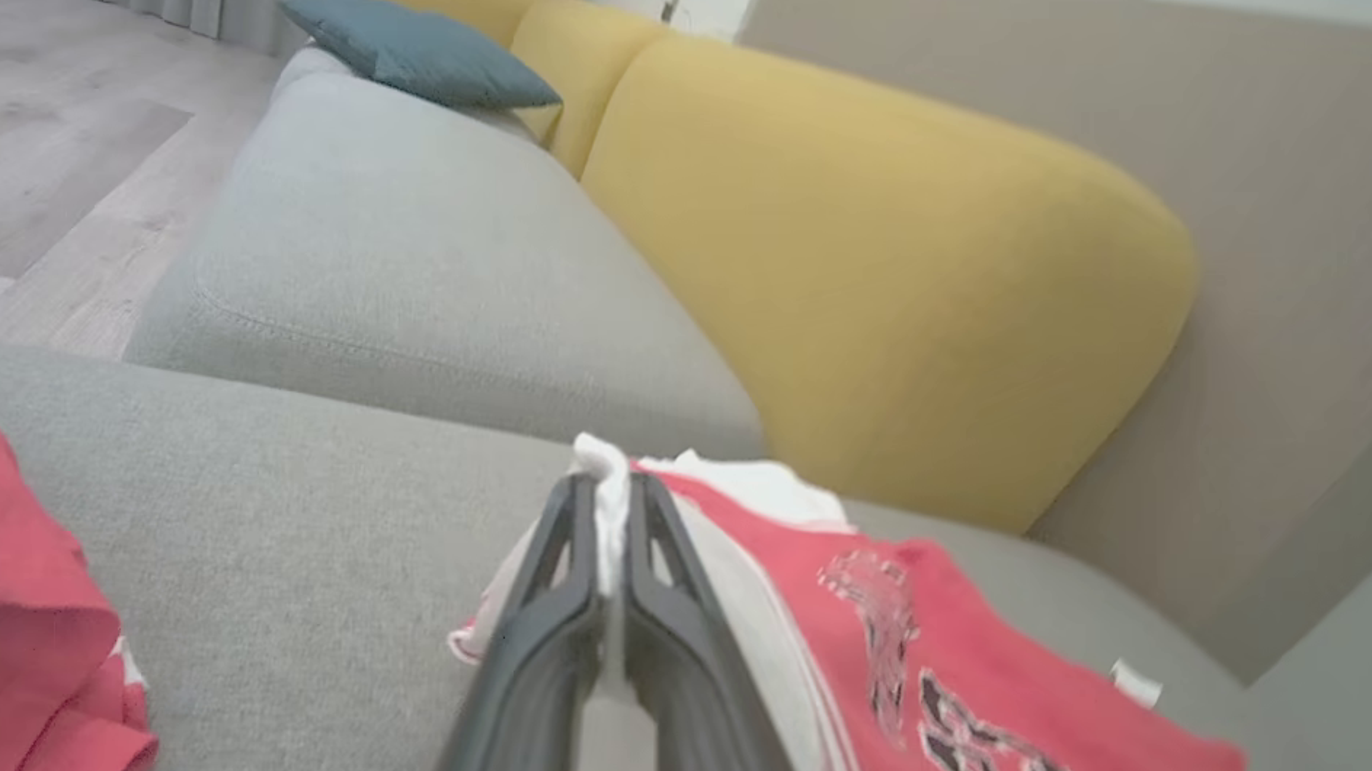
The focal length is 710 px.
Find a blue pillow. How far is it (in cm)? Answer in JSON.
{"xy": [415, 51], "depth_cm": 144.4}
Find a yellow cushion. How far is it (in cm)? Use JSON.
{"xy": [927, 274], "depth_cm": 63.4}
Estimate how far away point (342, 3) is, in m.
1.549
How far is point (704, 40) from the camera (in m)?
1.316
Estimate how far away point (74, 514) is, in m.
0.249
